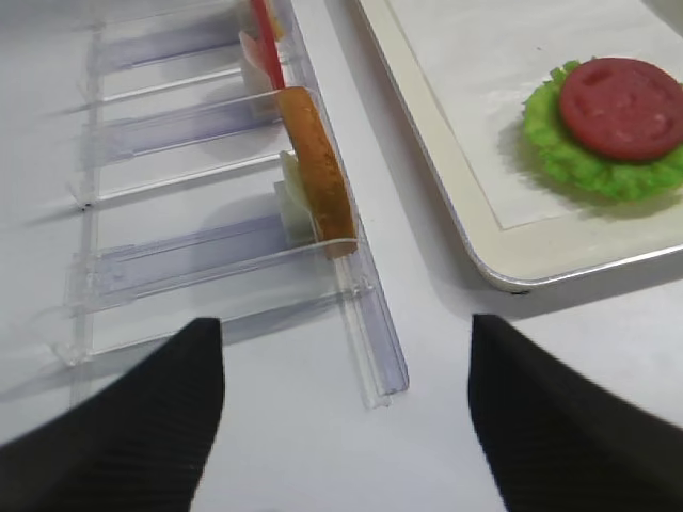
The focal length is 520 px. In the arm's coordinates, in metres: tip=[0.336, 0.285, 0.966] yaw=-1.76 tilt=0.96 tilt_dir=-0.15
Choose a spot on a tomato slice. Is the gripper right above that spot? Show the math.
Tomato slice: at (620, 104)
Spot straight below the gripper: (362, 475)
Gap right in the picture ≈ 0.174 m
Gap up in the picture ≈ 0.212 m
Picture right, in the arm's axes = (cos(yaw), sin(yaw)) = (cos(-1.76), sin(-1.76)) = (-0.188, -0.982)
Picture up, in the arm's axes = (-sin(yaw), cos(yaw)) = (0.982, -0.188)
Move = gap right × picture right + gap up × picture up = 0.174 × (-0.188, -0.982) + 0.212 × (0.982, -0.188) = (0.175, -0.211) m
New position = tip + move = (0.336, 0.285) + (0.175, -0.211) = (0.511, 0.074) m
Length of the move = √(0.175² + (-0.211)²) = 0.274 m
Lined up (within 0.02 m)? 0.274 ≥ 0.02, so no
